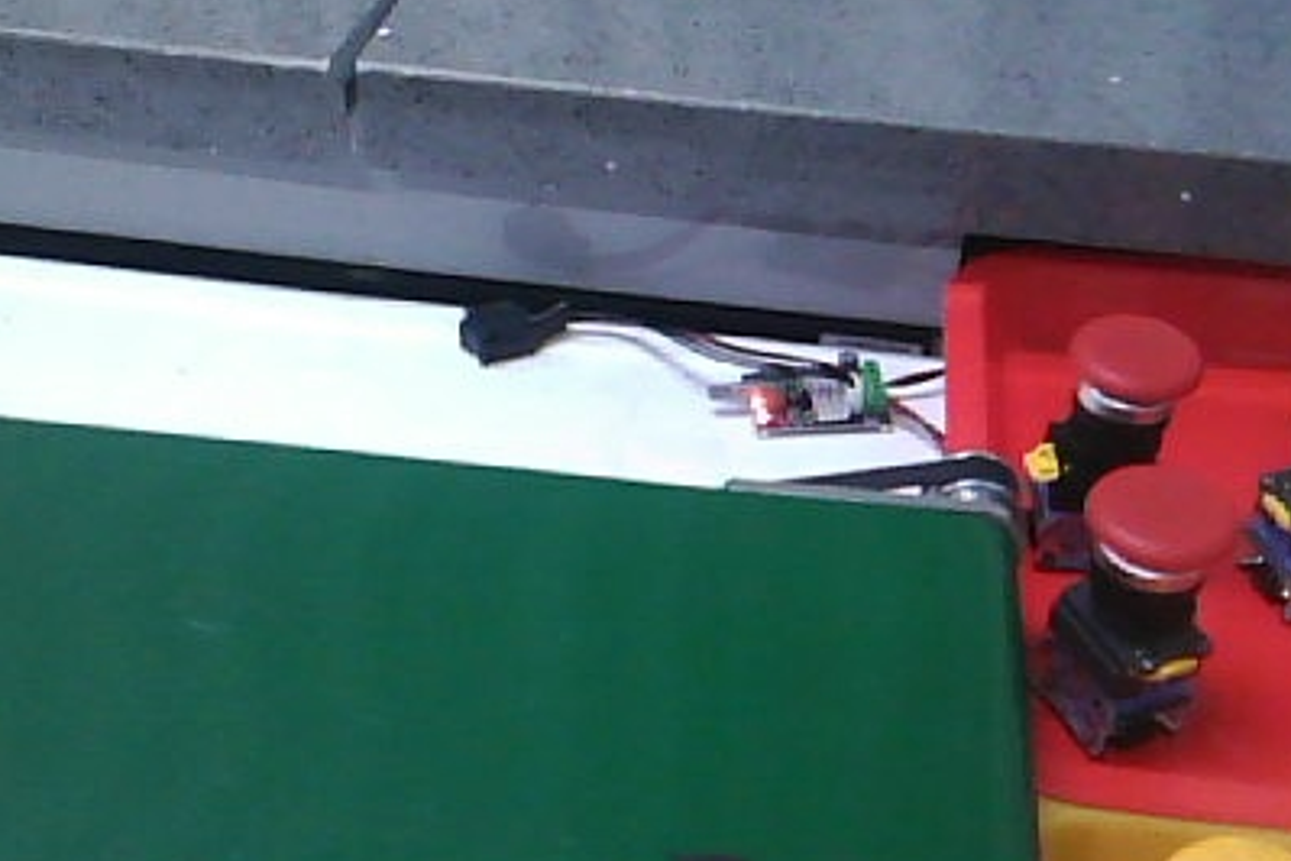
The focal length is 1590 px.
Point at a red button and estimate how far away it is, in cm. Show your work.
Location: (1140, 360)
Endpoints: (1069, 346), (1199, 372)
Size in the image = √((1199 − 1069)² + (372 − 346)²) = 133 px
Real size ≈ 3.6 cm
Distance from the camera = focal length × real size / size in the image = 1590 × 3.6 / 133 = 43.0 cm
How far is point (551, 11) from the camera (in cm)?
58.7
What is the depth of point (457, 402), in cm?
56.9
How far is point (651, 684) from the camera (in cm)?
36.9
